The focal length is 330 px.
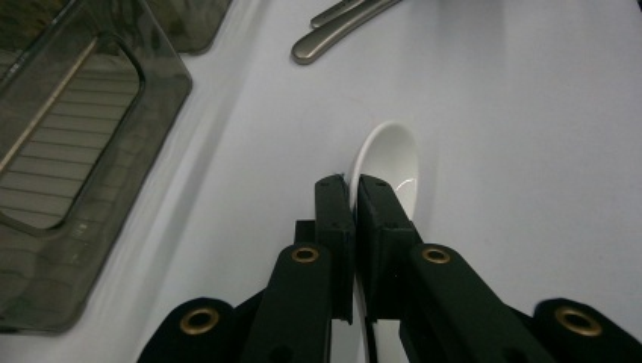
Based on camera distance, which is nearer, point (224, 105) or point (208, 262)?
point (208, 262)

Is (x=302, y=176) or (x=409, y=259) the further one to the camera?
(x=302, y=176)

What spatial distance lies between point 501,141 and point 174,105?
17.5cm

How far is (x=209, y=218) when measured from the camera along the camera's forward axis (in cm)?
15.7

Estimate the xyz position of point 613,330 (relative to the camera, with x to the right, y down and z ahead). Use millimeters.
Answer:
(48, 24, 53)

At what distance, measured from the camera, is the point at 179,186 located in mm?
167

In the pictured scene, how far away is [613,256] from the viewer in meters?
0.131

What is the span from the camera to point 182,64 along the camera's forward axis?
18.7 centimetres

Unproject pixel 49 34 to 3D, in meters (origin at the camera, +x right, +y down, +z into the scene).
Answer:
(-0.094, -0.051, 0.112)

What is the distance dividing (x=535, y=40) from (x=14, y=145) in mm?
250

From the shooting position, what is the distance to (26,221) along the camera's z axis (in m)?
0.166

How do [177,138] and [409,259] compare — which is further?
[177,138]

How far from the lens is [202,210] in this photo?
0.523ft

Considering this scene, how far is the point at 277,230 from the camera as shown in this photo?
0.494ft

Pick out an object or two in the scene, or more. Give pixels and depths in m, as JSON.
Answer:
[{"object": "white ceramic spoon", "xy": [388, 155], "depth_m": 0.140}]

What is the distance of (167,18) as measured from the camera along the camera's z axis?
0.190m

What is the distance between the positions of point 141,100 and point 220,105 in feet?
0.141
